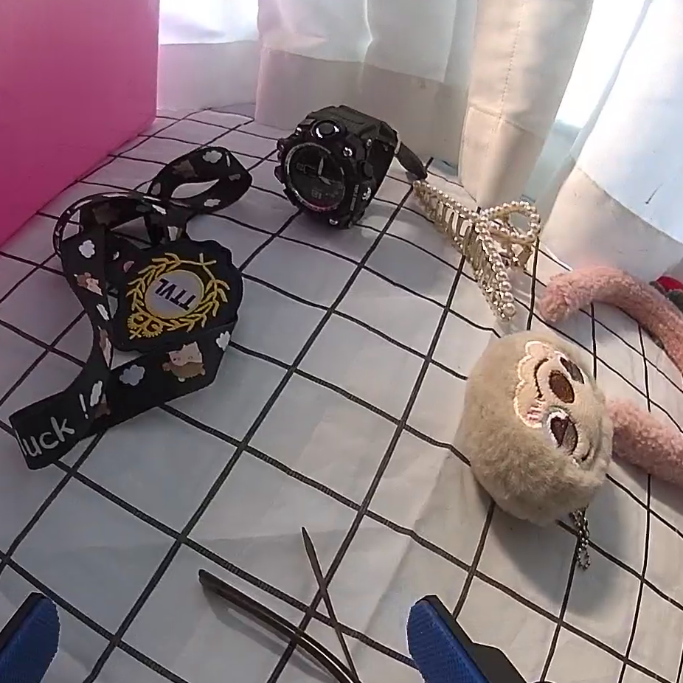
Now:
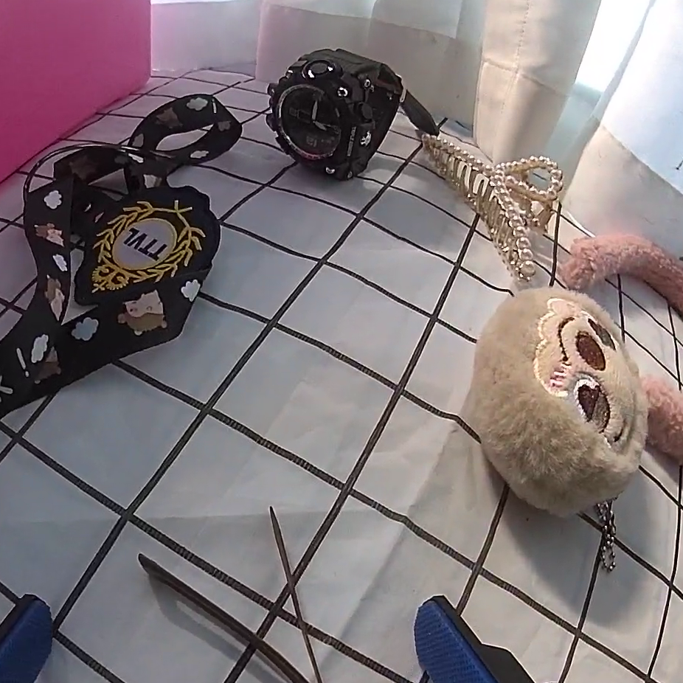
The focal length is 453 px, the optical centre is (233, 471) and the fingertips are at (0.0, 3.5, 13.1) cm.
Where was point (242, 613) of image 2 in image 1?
[284, 615]
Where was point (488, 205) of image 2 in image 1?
[473, 248]
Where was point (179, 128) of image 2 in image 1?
[194, 178]
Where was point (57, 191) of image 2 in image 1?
[89, 241]
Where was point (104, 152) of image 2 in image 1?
[126, 201]
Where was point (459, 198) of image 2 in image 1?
[447, 241]
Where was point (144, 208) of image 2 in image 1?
[171, 260]
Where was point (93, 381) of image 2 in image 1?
[140, 421]
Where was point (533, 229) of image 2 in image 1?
[514, 269]
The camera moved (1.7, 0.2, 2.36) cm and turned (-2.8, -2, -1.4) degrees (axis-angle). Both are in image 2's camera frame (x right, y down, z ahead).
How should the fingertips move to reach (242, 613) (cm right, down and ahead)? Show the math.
In image 1: (284, 615)
Lens distortion: small
Without the rotation = (284, 615) rotated by (2.8, 2, 1.4) degrees = (296, 593)
Parallax in x = 296 − 242 = 54 px
Pixels from centre = 296 − 233 = 63 px
Depth = (focal length × move right − pixels from centre × move ahead) ÷ parallax = (453 × 1.7 − 63 × 2.36) ÷ 54 = (770.1 − 148.68) ÷ 54 = 621.42 ÷ 54 = 11.5 cm
Right of the camera = (x − centre x) × depth ÷ focal length = (242 − 233) × 11.5 ÷ 453 = 0.2 cm
Down from the camera = (y − centre y) × depth ÷ focal length = (613 − 471) × 11.5 ÷ 453 = 3.6 cm
Offset = (right, down, depth) − fingertips = (0.2, 3.6, 11.5) − (0.0, 3.5, 13.1) = (0.2, 0.1, -1.6) cm
Would closing now pinch that exact spot? yes
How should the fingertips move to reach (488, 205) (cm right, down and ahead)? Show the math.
In image 1: (473, 248)
Lens distortion: too large to triangulate
Depth ≈ 16.4 cm
Right of the camera ≈ 12.3 cm
Down from the camera ≈ -12.8 cm
Offset = (right, down, depth) − fingertips = (12.3, -12.8, 16.4) − (0.0, 3.5, 13.1) = (12.3, -16.3, 3.3) cm
Would closing now pinch that exact spot? no
